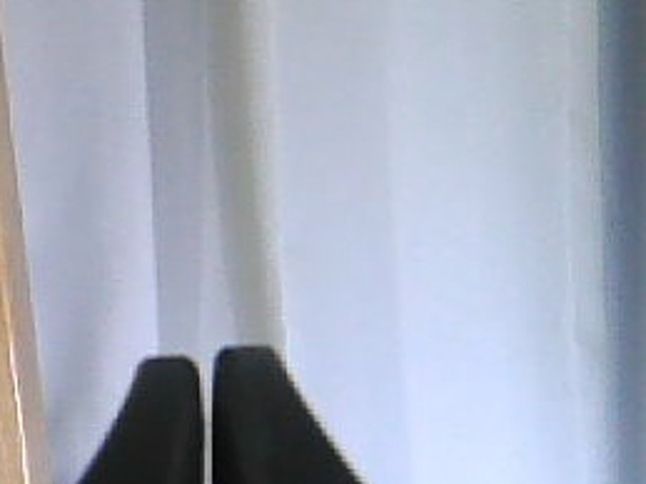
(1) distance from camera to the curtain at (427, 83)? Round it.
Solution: ~85 cm.
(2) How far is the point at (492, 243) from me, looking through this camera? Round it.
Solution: ~88 cm.
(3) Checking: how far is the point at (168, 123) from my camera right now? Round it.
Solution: ~87 cm.
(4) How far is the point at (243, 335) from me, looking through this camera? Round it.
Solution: ~87 cm.
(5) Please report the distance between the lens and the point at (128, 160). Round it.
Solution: ~88 cm.
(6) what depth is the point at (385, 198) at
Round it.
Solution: ~87 cm.
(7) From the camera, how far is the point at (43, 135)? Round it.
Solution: ~86 cm.
